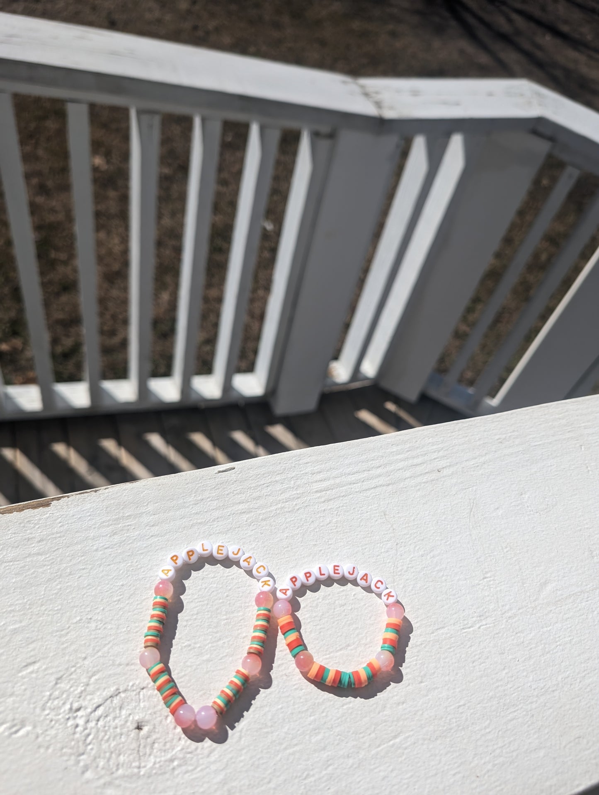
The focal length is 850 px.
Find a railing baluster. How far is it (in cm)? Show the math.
Pixel: (86, 236)
Edge pixels: (76, 102), (95, 405)
Apparent size = √((95 − 76)² + (405 − 102)²) = 304 px
True size ≈ 56.0 cm
Depth = focal length × true size ÷ apparent size = 850 × 56.0 ÷ 304 = 156.6 cm
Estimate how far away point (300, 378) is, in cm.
217.3
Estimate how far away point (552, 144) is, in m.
1.603
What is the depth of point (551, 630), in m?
0.771
